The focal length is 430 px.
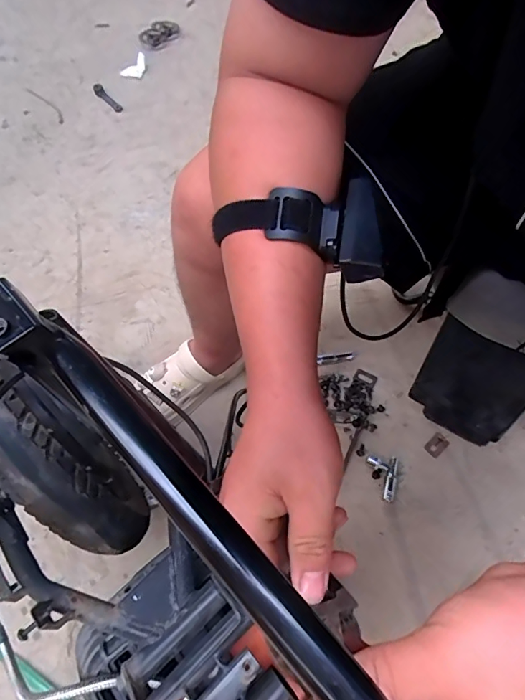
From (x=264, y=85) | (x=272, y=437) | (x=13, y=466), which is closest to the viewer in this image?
(x=272, y=437)

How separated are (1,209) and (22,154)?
6.92 inches

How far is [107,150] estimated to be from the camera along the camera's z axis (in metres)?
1.156

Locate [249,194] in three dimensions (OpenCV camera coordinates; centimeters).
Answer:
(-0.9, -10.7, 29.8)

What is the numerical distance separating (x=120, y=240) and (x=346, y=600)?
94.8 cm

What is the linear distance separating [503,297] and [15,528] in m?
0.612

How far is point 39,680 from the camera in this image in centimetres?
65.5

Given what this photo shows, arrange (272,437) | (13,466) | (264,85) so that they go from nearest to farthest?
(272,437) → (264,85) → (13,466)

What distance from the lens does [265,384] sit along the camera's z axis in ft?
0.907

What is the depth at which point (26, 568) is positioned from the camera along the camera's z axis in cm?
47.8

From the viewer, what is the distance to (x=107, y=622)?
439mm

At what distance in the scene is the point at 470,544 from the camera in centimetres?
71.3

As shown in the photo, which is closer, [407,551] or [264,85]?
[264,85]

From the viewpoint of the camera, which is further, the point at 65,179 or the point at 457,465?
the point at 65,179

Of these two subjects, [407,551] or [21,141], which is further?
[21,141]

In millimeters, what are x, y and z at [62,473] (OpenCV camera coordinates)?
(-192, 119, 415)

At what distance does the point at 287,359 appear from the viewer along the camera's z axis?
278mm

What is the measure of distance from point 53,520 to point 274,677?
0.259 metres

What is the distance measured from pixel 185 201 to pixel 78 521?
0.326 m

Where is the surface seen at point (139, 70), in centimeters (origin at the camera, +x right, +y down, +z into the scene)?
(-36.6, -83.1, 128.3)

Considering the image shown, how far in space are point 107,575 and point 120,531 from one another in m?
0.315

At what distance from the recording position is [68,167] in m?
1.118

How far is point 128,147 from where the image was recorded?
3.816ft
